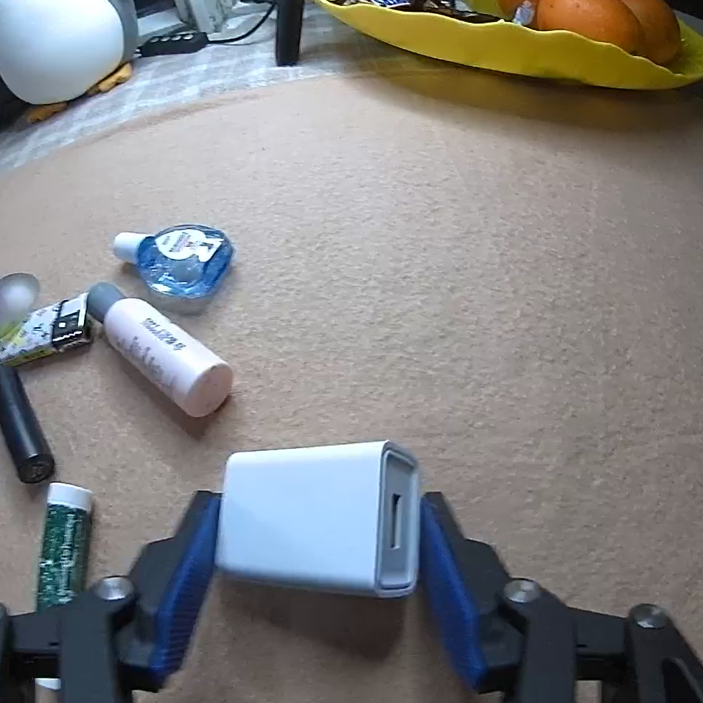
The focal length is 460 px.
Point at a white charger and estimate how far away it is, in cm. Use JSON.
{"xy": [333, 516], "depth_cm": 9.8}
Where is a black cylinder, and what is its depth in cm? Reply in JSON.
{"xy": [29, 452], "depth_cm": 13.7}
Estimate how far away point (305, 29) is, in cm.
27.3
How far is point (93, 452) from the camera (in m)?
0.148
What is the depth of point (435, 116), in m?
0.199
